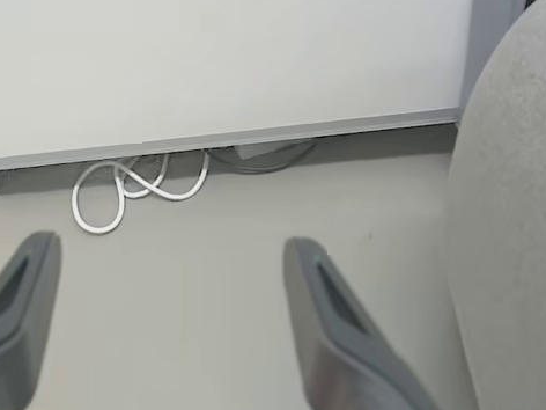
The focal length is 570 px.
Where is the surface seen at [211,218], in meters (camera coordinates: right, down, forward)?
(-0.083, 0.017, 0.744)

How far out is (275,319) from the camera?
61.0 centimetres

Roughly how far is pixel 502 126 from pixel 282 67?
14.72 inches

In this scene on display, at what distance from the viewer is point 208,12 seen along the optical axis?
64.1 cm

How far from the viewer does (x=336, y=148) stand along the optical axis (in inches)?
32.89

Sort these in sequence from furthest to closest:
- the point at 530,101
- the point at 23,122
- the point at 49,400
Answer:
the point at 23,122 → the point at 49,400 → the point at 530,101

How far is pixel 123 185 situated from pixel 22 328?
2.479ft

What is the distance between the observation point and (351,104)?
0.733 metres

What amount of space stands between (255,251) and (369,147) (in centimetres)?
24.7

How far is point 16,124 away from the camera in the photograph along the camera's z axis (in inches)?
28.62

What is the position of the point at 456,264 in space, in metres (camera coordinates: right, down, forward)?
(0.131, 0.044, 0.441)

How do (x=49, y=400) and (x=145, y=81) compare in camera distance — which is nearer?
(x=49, y=400)

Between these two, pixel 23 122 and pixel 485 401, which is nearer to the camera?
pixel 485 401

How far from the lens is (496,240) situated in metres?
0.356

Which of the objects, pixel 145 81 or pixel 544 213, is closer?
pixel 544 213

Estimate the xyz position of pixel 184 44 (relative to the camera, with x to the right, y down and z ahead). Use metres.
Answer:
(-0.105, -0.188, 0.666)

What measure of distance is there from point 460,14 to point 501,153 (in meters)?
0.360

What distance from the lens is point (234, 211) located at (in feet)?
2.462

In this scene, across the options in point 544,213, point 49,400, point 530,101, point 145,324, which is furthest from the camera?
point 145,324

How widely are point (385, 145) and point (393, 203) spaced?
0.404ft

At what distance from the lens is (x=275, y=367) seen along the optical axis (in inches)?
22.29

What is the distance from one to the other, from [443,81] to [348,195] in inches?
6.82

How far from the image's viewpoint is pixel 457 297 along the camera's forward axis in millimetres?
434
